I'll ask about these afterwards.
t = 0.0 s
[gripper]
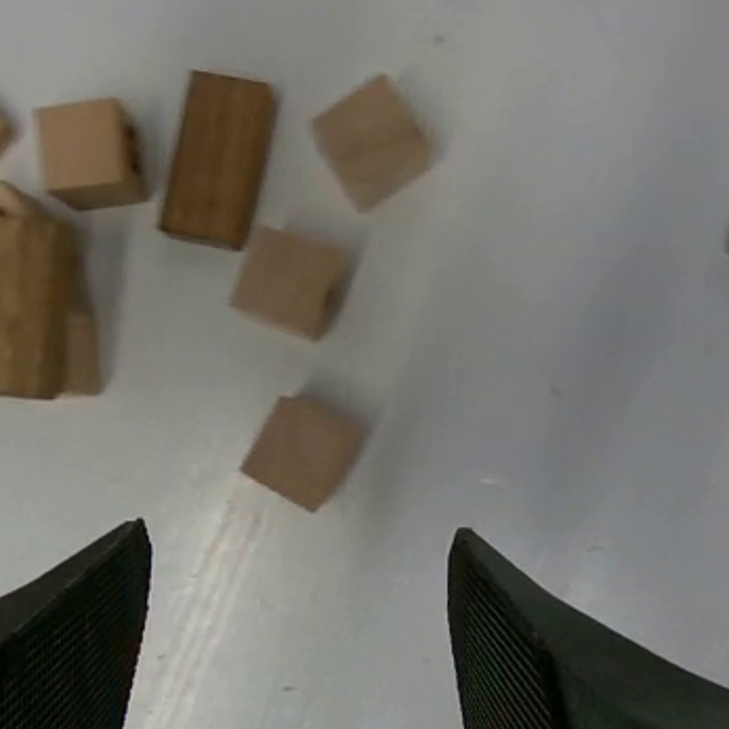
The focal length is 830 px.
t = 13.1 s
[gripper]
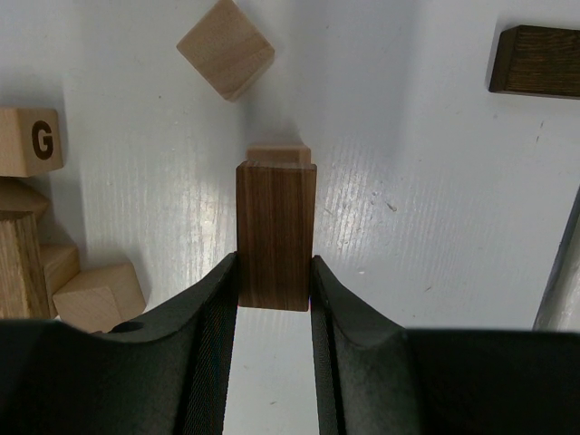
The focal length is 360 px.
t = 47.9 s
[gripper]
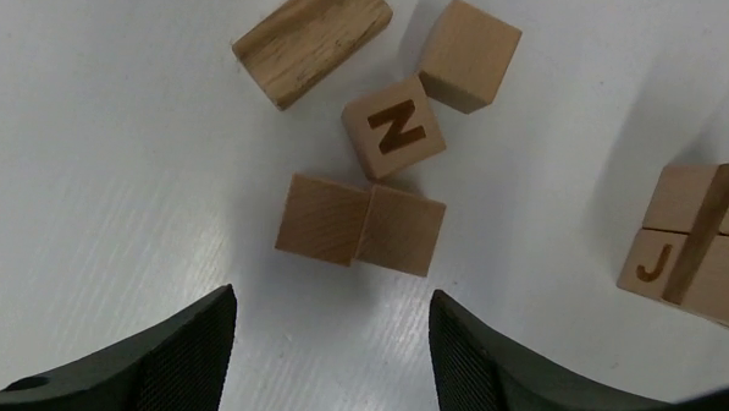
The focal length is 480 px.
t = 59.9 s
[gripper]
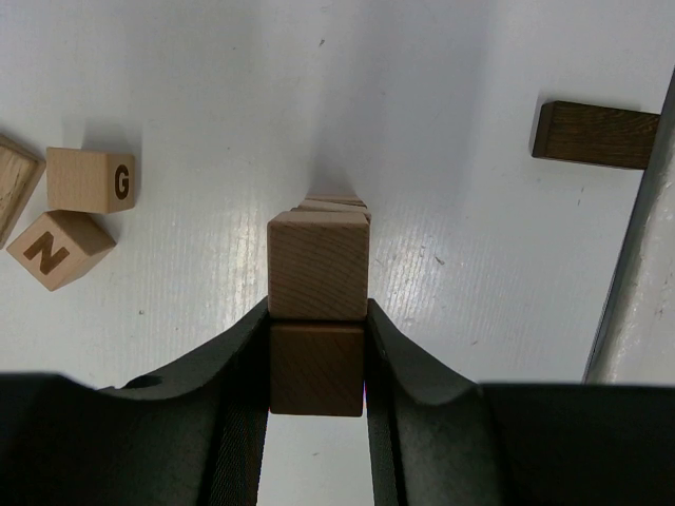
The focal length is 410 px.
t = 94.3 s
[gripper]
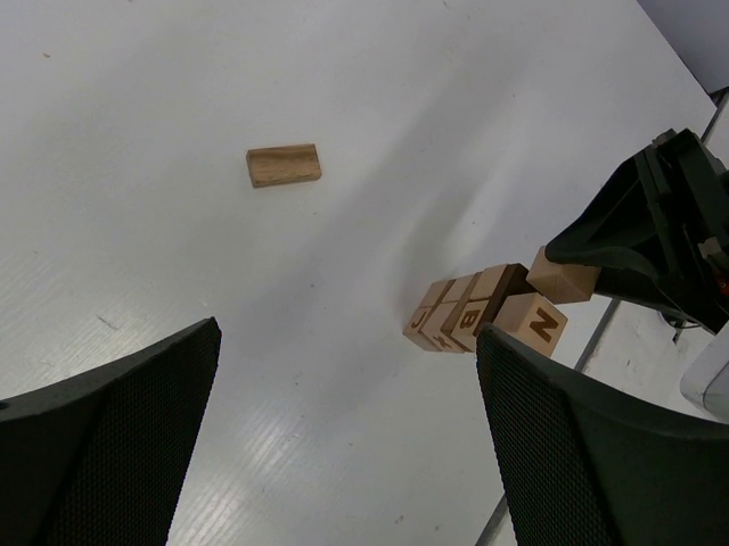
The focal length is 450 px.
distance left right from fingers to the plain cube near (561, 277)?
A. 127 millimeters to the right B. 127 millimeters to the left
A. 127 millimeters to the right
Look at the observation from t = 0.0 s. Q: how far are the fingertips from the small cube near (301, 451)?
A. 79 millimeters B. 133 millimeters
B. 133 millimeters
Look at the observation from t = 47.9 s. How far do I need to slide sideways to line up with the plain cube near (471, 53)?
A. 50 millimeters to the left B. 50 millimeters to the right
B. 50 millimeters to the right
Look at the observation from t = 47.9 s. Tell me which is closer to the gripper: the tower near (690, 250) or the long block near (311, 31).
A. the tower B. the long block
B. the long block
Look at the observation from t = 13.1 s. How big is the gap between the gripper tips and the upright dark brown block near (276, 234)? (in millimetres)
19 millimeters
